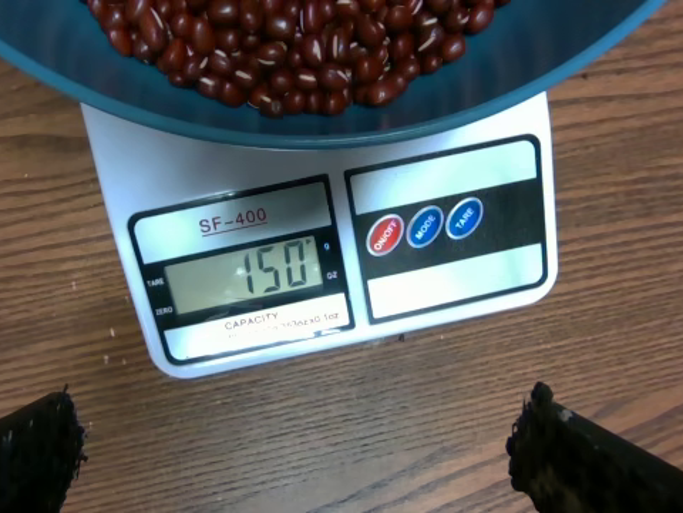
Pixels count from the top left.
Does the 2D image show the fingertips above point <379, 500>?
Yes.

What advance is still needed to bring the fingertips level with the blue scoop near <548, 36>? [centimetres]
3.0 centimetres more.

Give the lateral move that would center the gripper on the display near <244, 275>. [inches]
Looks like 0.8 inches left.

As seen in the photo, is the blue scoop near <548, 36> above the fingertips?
Yes.

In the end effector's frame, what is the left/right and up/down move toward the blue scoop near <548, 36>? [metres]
Shift 0.049 metres right and 0.072 metres up.

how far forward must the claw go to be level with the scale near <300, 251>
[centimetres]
Around 7.4 centimetres forward.

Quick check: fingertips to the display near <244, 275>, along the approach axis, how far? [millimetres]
Estimated 71 millimetres.

